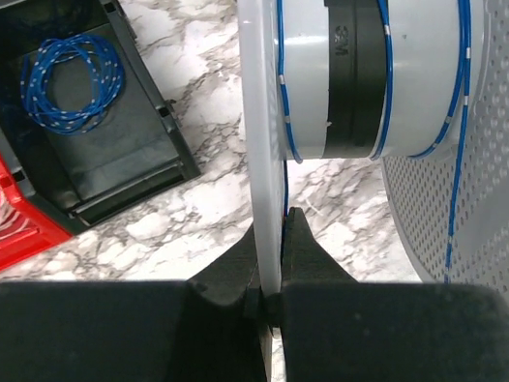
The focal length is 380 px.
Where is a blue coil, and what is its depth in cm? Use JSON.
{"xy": [104, 66], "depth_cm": 35.1}
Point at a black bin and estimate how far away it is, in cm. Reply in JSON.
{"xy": [85, 177], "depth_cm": 35.1}
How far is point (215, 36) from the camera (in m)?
0.382
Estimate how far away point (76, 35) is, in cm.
34.9
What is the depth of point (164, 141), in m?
0.364
